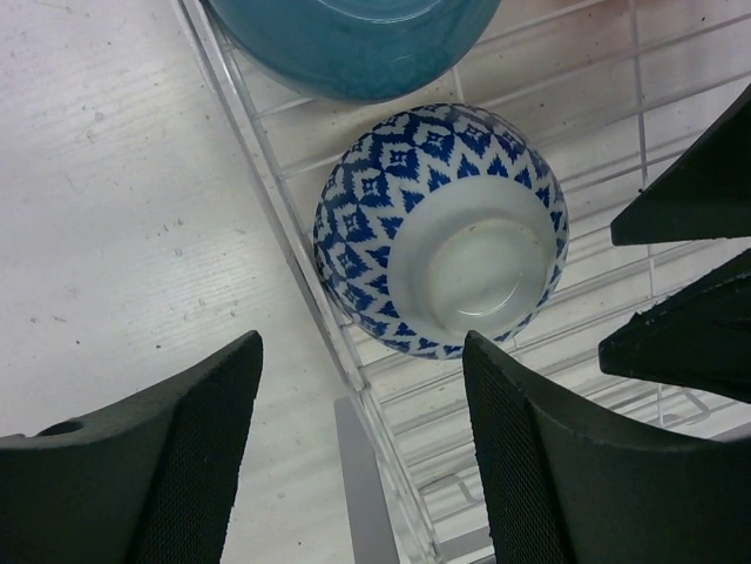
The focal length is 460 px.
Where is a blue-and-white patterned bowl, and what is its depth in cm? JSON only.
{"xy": [441, 226], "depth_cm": 16.0}
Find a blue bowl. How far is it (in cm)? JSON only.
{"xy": [340, 49], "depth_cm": 14.3}
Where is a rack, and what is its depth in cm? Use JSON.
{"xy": [611, 85], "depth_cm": 25.3}
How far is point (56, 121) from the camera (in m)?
0.21
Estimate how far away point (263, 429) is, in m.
0.30
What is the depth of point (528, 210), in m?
0.17
